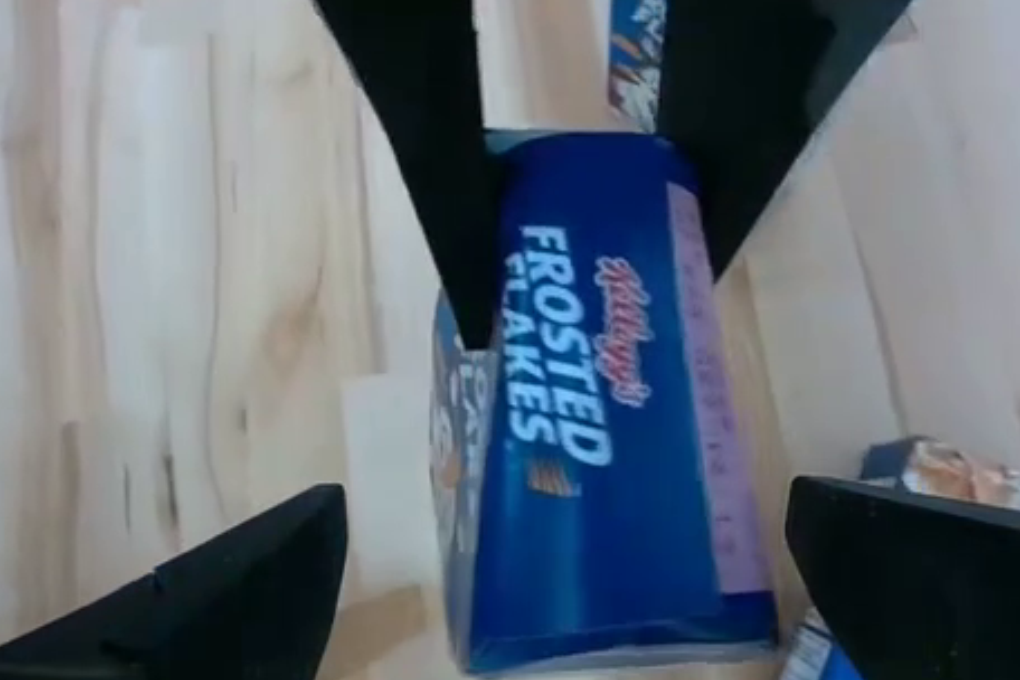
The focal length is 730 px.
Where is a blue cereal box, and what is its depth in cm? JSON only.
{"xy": [605, 560], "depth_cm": 8.1}
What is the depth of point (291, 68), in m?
0.341
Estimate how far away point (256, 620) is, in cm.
7.7
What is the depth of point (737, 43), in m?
0.096
